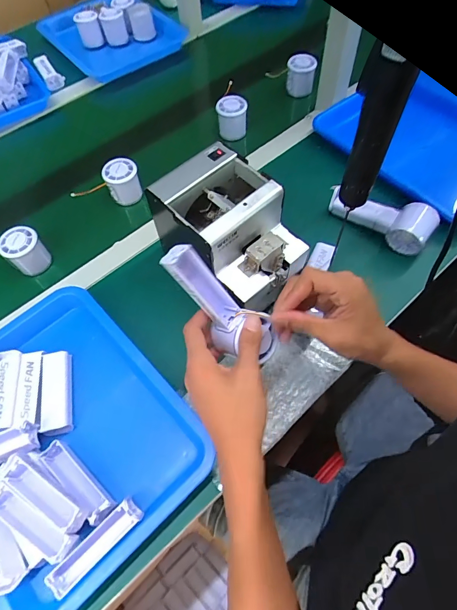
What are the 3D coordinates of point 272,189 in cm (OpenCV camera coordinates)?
(5.5, -14.4, 45.4)

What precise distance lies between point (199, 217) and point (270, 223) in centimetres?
10.4

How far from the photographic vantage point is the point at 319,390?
47.1cm

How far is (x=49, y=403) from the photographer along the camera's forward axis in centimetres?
46.0

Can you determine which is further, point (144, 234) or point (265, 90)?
point (265, 90)

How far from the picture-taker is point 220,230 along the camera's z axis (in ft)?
1.396

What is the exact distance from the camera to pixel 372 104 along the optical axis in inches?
13.45

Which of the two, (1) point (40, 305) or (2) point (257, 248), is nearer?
(2) point (257, 248)

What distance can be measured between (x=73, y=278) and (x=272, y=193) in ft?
1.141

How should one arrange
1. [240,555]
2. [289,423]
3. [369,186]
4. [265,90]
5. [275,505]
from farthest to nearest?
1. [265,90]
2. [275,505]
3. [289,423]
4. [369,186]
5. [240,555]

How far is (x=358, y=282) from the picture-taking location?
354 millimetres

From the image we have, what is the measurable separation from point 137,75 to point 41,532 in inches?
35.01

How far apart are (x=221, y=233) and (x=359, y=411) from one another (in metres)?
0.477

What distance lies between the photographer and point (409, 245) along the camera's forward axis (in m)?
0.564

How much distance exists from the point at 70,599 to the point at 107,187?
0.565 meters

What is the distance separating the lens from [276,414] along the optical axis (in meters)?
0.461

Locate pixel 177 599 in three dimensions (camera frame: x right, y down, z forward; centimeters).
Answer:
(-12.4, 72.0, 89.4)

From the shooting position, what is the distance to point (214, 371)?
1.127 feet

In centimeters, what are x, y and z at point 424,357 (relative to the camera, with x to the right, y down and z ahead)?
(22.2, 6.0, 41.3)

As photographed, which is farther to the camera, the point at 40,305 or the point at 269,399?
the point at 40,305

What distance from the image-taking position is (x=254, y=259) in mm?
457

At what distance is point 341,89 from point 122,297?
1.820 ft

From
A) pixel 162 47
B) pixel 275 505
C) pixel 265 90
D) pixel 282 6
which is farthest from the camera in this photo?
pixel 282 6
